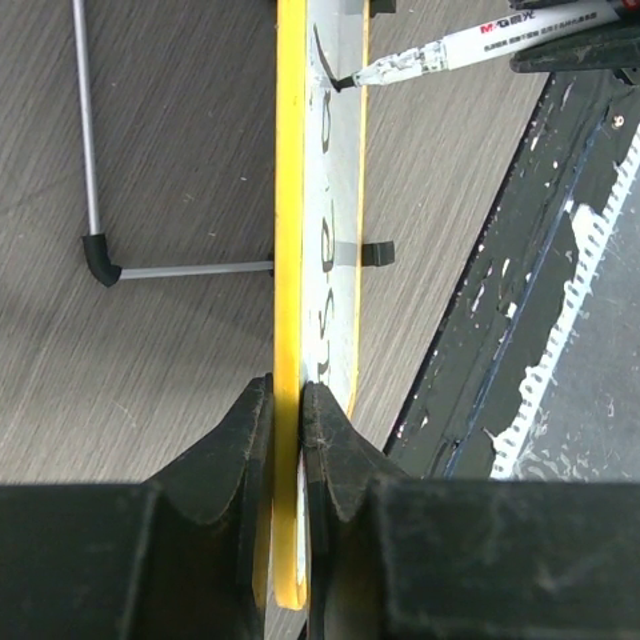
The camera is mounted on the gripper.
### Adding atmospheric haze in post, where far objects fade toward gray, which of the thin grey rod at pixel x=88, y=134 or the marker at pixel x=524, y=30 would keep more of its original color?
the marker

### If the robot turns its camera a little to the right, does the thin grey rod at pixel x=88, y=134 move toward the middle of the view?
no

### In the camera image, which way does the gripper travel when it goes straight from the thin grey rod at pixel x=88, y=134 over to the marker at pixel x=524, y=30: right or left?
right

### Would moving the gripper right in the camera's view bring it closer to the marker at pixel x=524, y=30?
yes

